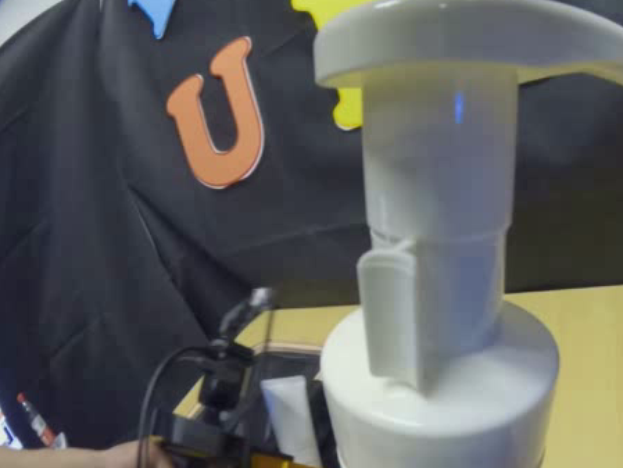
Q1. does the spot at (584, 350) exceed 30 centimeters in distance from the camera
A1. Yes

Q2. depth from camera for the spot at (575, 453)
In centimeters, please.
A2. 37.1 centimeters

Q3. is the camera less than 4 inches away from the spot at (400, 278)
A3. Yes

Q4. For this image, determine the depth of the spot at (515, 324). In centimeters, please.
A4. 7.9 centimeters

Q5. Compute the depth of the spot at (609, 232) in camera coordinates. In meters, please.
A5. 0.633 meters

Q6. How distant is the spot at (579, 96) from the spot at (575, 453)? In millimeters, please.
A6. 553 millimeters

